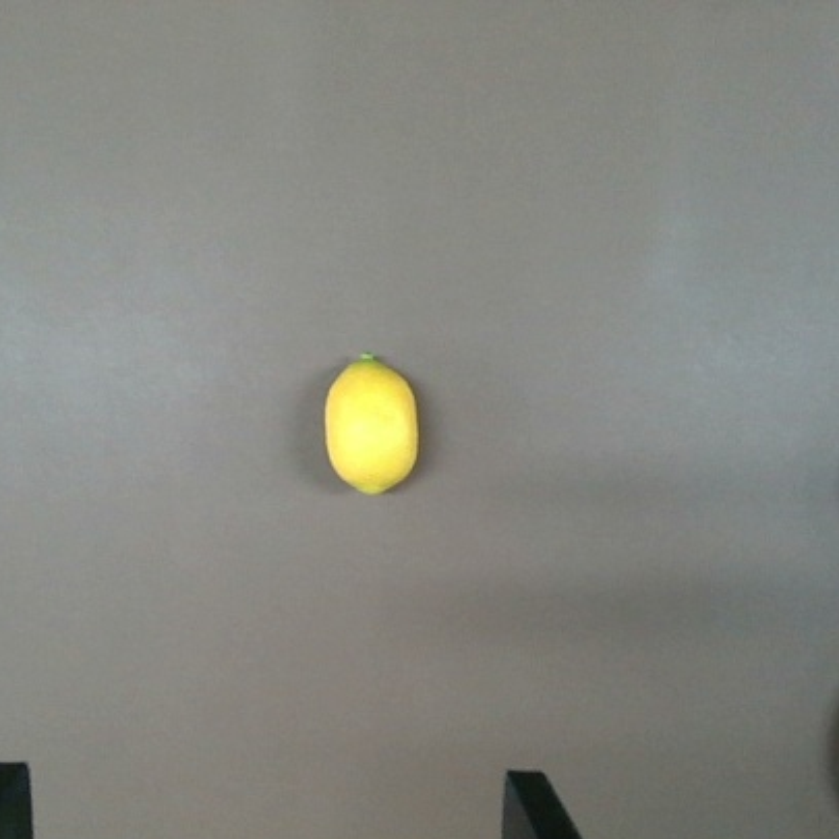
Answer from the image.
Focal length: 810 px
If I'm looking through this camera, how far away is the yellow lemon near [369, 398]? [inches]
20.4 inches or so.
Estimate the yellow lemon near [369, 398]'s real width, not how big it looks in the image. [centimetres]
Something like 6.0 centimetres.
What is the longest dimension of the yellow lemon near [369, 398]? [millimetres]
Somewhere around 94 millimetres.
